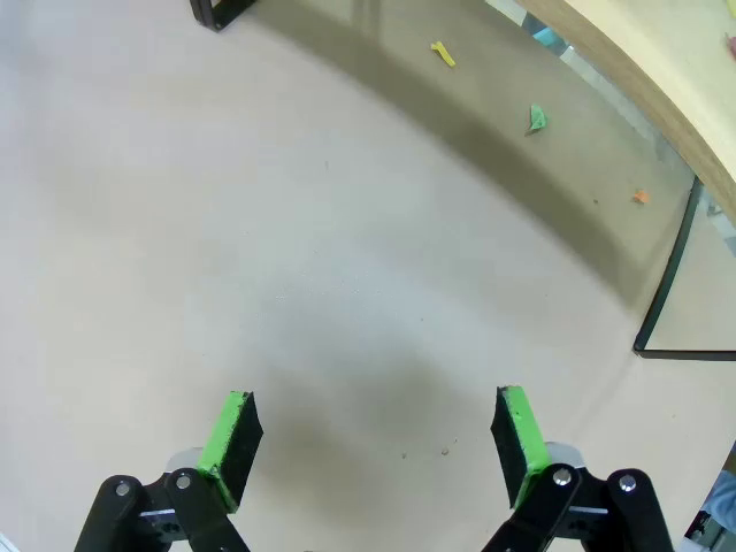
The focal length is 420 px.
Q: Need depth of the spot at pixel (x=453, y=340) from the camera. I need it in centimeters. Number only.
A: 25.7
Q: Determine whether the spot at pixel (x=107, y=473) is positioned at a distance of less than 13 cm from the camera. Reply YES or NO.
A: NO.
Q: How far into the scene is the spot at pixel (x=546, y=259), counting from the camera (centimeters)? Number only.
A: 27.2
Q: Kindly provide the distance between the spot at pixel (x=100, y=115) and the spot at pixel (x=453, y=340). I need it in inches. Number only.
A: 11.4
